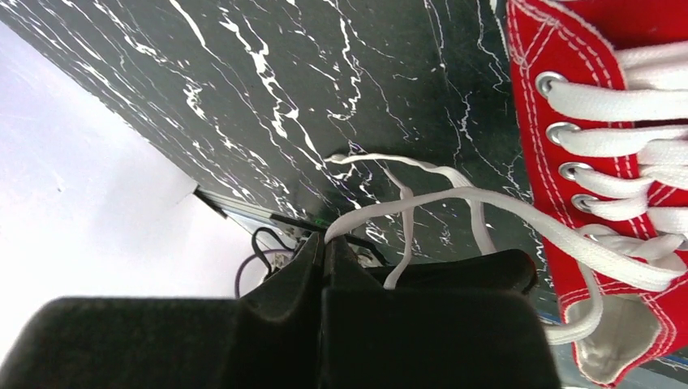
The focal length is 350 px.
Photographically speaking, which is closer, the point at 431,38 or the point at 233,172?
the point at 431,38

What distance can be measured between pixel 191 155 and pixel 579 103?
48.5 centimetres

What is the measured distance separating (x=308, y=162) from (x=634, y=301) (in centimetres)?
24.2

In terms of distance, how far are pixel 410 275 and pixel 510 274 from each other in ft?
0.14

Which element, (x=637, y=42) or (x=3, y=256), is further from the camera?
(x=3, y=256)

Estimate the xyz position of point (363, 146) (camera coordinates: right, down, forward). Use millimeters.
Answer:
(13, -37, 250)

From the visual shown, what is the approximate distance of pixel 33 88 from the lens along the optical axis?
464 mm

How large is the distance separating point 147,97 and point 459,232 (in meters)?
0.35

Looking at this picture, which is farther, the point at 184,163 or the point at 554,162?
the point at 184,163

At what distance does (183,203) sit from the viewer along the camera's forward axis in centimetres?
65.8

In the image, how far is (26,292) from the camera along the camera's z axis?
1.626 ft

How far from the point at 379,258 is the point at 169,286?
439mm

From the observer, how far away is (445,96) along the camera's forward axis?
0.17 metres

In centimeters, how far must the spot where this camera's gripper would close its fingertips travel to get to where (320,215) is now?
28.3

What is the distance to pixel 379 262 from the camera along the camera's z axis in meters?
0.47

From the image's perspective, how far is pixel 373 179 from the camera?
0.28 metres

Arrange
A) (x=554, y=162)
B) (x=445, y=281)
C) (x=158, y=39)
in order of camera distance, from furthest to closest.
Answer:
(x=158, y=39)
(x=445, y=281)
(x=554, y=162)

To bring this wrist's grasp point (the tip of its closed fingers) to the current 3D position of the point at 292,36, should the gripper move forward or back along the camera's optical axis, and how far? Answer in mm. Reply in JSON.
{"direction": "forward", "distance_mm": 41}

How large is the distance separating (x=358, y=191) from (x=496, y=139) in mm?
155

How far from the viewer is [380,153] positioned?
0.809 feet

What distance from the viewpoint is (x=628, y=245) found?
117 millimetres

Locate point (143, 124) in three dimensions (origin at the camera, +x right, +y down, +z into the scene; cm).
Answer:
(-27.6, -10.1, 47.8)

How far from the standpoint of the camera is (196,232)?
0.69 metres

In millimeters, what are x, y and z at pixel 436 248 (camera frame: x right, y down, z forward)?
(89, 49, 341)

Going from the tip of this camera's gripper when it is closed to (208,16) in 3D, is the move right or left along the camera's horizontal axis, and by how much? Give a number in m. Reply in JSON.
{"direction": "left", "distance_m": 0.074}

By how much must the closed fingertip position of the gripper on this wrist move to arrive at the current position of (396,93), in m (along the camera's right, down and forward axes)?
(0.036, -0.074, 0.039)

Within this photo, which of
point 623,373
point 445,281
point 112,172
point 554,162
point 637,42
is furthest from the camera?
point 112,172
